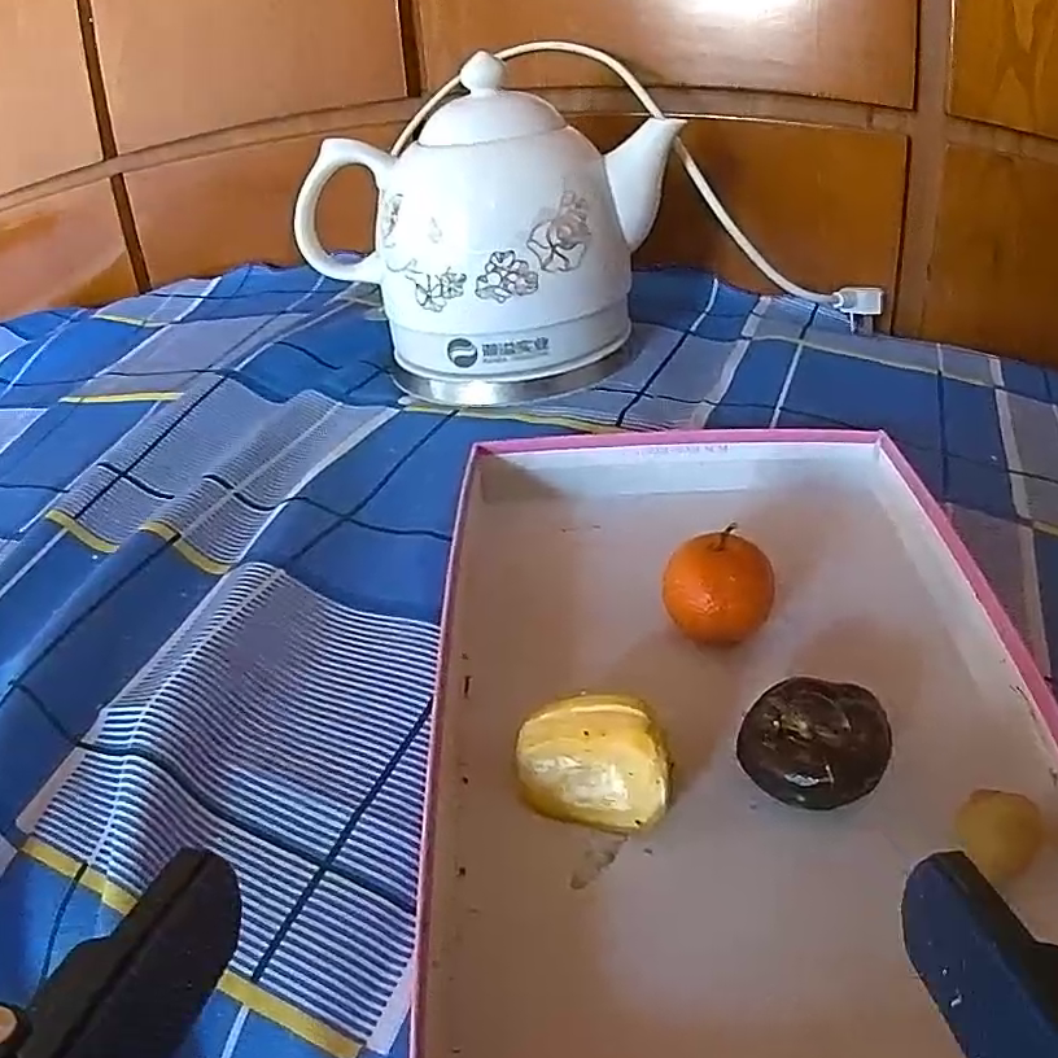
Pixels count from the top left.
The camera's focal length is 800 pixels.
To pan the camera from the small yellow round fruit at pixel (997, 825) toward the orange fruit at pixel (716, 578), which way should it not turn, right or left?
=> right
Would a line sliding down from the top of the photo reach the small yellow round fruit at pixel (997, 825) before the orange fruit at pixel (716, 578)?
=> no
If a curtain were drawn across the photo starting from the right edge, would the small yellow round fruit at pixel (997, 825) be hidden before the centre is?
=> yes
